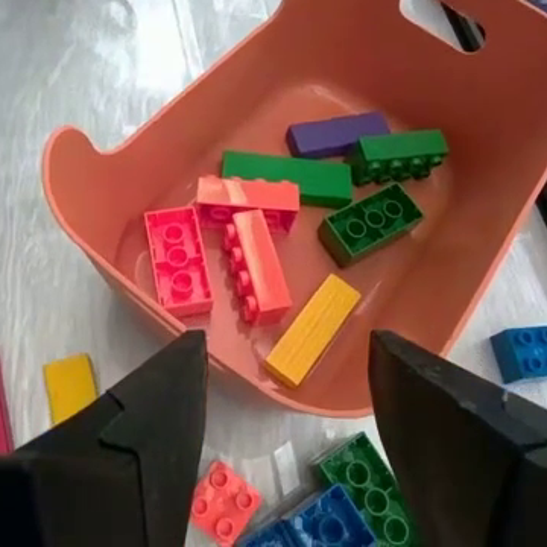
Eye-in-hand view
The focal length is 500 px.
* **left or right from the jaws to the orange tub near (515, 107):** Right
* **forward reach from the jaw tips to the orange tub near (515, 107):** 218 mm
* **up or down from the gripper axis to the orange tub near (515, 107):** Up
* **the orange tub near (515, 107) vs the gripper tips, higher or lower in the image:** Higher
